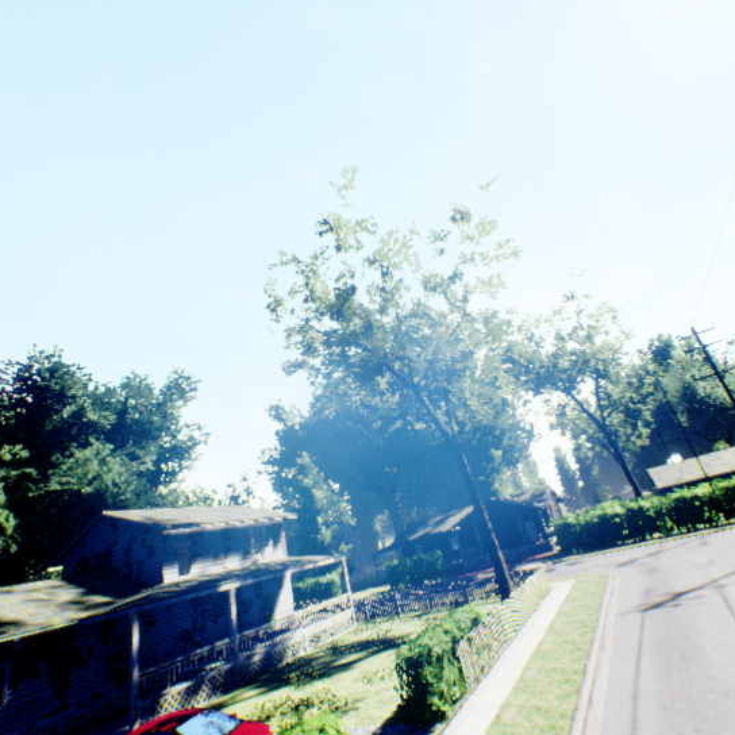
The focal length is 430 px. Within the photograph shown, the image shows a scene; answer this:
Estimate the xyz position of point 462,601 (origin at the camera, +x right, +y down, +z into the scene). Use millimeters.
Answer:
(6029, 14779, 26977)

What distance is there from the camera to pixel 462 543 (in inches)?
2159

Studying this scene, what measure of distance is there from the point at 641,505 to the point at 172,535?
119 ft

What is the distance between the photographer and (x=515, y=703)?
1082 centimetres

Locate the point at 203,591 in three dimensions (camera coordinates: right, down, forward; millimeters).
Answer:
(-7630, 10510, 20548)

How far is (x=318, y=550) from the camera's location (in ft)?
183

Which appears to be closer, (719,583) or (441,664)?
(441,664)

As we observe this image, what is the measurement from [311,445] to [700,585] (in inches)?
2649

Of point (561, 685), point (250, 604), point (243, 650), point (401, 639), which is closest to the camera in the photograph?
point (561, 685)

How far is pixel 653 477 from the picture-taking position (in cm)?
4982

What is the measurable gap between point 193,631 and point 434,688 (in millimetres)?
18913

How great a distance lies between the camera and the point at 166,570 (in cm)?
2473

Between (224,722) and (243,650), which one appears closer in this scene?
(224,722)

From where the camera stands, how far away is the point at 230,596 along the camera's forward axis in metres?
21.8

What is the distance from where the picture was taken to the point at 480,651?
45.5 feet

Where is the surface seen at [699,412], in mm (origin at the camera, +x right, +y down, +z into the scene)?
(55013, 7684, 69634)

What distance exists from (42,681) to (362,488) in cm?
6301

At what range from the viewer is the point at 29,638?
739 inches

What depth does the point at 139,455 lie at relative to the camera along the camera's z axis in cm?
4111

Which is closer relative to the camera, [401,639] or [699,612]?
[699,612]

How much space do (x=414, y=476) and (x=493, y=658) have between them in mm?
63576

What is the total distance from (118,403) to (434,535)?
4177cm

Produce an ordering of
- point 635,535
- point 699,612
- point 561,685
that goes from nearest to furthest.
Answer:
point 561,685 < point 699,612 < point 635,535
